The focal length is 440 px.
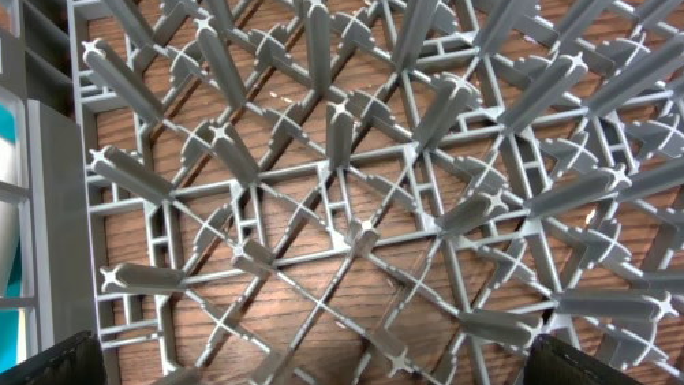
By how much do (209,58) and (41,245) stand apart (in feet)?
0.400

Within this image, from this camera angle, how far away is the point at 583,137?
258 mm

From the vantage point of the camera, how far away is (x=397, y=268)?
25.7 centimetres

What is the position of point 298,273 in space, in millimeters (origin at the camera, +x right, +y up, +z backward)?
(-26, -47, -255)

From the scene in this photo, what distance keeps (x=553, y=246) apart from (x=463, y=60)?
0.407ft

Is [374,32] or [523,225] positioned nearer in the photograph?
[523,225]

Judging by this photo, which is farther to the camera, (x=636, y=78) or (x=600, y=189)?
(x=636, y=78)

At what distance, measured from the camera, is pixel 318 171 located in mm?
260

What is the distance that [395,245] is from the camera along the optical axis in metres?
0.260

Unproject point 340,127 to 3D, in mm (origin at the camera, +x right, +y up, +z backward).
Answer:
(-1, 29, -198)

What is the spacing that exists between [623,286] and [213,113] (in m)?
0.263

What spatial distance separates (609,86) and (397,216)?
133 mm

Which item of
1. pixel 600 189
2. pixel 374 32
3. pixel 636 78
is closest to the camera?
pixel 600 189

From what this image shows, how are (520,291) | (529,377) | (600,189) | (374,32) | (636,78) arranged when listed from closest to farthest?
(529,377), (600,189), (636,78), (520,291), (374,32)

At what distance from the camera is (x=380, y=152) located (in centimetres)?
26.5

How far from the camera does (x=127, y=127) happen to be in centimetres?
27.7

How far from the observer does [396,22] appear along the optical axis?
0.293 metres

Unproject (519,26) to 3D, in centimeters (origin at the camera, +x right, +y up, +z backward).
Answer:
(11.3, 10.6, -29.0)

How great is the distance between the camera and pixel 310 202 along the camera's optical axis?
26.0 cm

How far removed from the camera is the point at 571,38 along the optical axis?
0.276 m

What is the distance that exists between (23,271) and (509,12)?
27.1 centimetres

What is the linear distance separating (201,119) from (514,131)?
192 millimetres

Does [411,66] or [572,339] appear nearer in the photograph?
[572,339]
